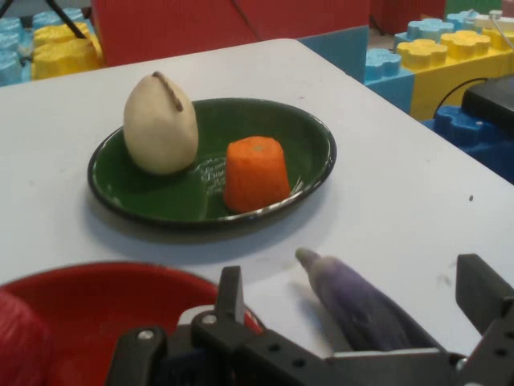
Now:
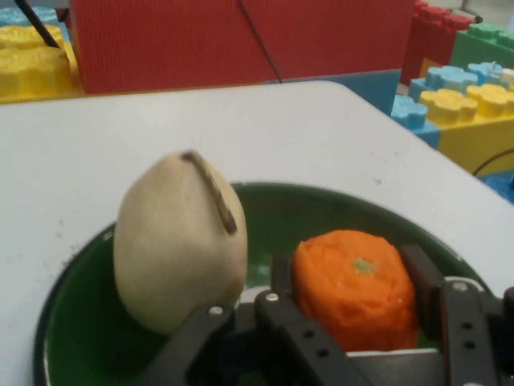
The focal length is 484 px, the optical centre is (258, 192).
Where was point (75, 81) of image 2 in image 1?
[100, 62]
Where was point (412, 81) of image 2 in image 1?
[395, 35]
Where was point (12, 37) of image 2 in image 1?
[50, 34]
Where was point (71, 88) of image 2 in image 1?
[98, 66]
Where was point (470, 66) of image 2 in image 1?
[449, 16]
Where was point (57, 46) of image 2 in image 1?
[85, 37]
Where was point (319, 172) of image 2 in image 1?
[262, 96]
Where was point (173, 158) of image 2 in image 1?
[148, 76]
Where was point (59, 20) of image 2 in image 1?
[85, 17]
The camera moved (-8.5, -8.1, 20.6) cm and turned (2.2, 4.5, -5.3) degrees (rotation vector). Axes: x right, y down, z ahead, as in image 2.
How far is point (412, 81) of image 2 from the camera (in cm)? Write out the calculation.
Same point in image 1: (395, 35)
Lens distortion: small
Corrected for the turn = (395, 35) rotated by (-2.2, -4.5, 5.3) degrees = (366, 69)
Parallax in x = 366 - 412 = -46 px
Pixels from centre = 366 - 258 = 108 px
Depth = (focal length * move right - pixels from centre * move ahead) / parallax = (484 * (-8.5) - 108 * 20.6) / (-46) = (-4114 - 2224.8) / (-46) = -6338.8 / (-46) = 137.8 cm
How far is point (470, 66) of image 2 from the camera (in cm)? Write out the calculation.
Same point in image 1: (449, 16)
Lens distortion: small
Corrected for the turn = (449, 16) rotated by (-2.2, -4.5, 5.3) degrees = (418, 57)
Parallax in x = 418 - 470 = -52 px
Pixels from centre = 418 - 258 = 160 px
Depth = (focal length * move right - pixels from centre * move ahead) / parallax = (484 * (-8.5) - 160 * 20.6) / (-52) = (-4114 - 3296) / (-52) = -7410 / (-52) = 142.5 cm
